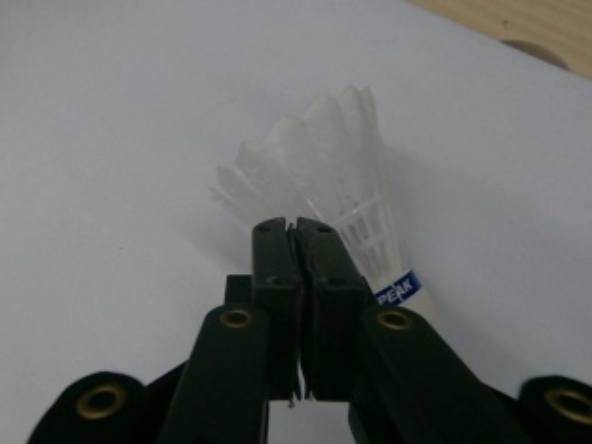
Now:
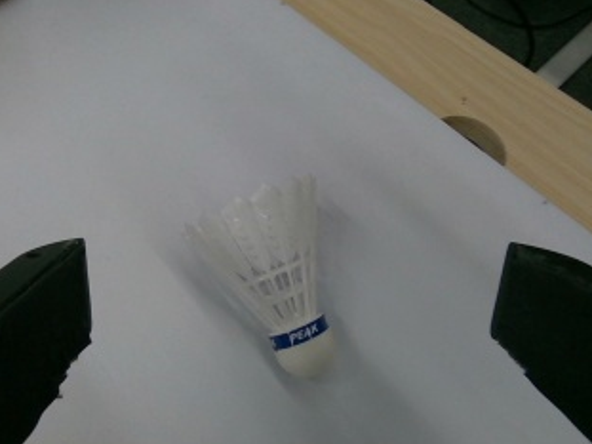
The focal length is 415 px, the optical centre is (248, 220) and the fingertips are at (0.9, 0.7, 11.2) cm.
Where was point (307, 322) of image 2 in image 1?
[394, 280]
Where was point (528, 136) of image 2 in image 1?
[591, 49]
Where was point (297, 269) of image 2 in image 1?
[373, 210]
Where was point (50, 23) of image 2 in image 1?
[24, 6]
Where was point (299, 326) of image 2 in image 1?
[385, 286]
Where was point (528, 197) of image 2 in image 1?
out of view
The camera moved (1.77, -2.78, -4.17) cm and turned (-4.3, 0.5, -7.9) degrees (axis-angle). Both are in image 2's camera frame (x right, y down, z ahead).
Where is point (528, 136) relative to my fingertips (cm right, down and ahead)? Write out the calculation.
Same point in image 1: (591, 49)
Lens distortion: small
Without the rotation = (591, 49) rotated by (4.3, -0.5, 7.9) degrees = (618, 63)
Disparity in x = 618 - 528 = 90 px
Pixels from centre = 618 - 248 = 370 px
Depth = (focal length * move right - pixels from centre * move ahead) / disparity = (415 * 1.77 - 370 * (-4.17)) / 90 = (734.55 - (-1542.9)) / 90 = 2277.45 / 90 = 25.3 cm
Right of the camera: about 17.2 cm
Down from the camera: about -5.2 cm
Offset = (right, down, depth) - fingertips = (17.2, -5.2, 25.3) - (0.9, 0.7, 11.2) = (16.3, -5.9, 14.1) cm
Between the fingers? no
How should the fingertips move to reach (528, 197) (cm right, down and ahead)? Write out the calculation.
Same point in image 1: out of view, so can't triangulate
Depth: about 21.8 cm
Right of the camera = (x - centre x) * depth / focal length = (528 - 248) * 21.8 / 415 = 14.7 cm
Down from the camera = (y - centre y) * depth / focal length = (197 - 220) * 21.8 / 415 = -1.2 cm
Offset = (right, down, depth) - fingertips = (14.7, -1.2, 21.8) - (0.9, 0.7, 11.2) = (13.8, -1.9, 10.6) cm
Between the fingers? no
